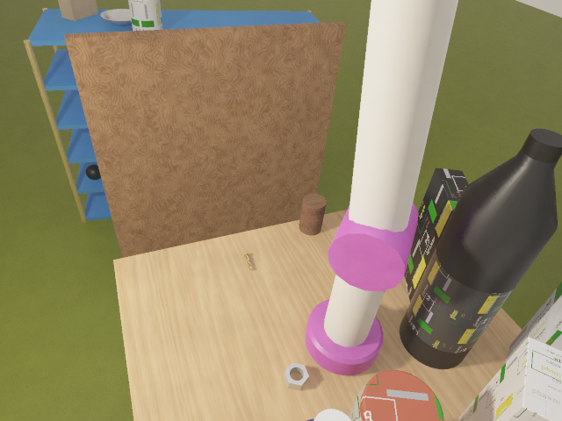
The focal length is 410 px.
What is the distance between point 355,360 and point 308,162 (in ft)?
2.158

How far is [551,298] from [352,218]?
276mm

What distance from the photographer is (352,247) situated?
37.6 cm

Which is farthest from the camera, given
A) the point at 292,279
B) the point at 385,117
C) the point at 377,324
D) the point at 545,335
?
the point at 292,279

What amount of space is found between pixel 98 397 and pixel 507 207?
3.573 feet

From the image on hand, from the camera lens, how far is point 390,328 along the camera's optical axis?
1.831 ft

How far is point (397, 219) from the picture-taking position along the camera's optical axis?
36.1cm

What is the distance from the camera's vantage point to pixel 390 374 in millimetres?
360

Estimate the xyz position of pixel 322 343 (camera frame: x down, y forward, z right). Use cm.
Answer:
(16.0, 49.4, 5.0)

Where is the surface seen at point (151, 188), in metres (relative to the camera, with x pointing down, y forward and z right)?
(-0.051, 0.935, -0.295)

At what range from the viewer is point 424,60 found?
273mm

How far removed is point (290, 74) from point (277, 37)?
87 millimetres

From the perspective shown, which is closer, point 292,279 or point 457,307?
point 457,307

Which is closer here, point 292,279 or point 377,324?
point 377,324

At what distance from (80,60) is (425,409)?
2.405 feet

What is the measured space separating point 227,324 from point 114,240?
1080 millimetres

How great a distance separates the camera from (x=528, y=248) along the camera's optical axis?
1.227 feet

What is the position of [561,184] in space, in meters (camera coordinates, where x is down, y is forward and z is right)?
(-0.125, 1.982, 1.354)

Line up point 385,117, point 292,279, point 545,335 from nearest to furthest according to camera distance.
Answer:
point 385,117, point 545,335, point 292,279

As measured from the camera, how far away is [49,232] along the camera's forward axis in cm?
148.8

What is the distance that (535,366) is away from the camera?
0.340 m

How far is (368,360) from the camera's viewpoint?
1.595 feet
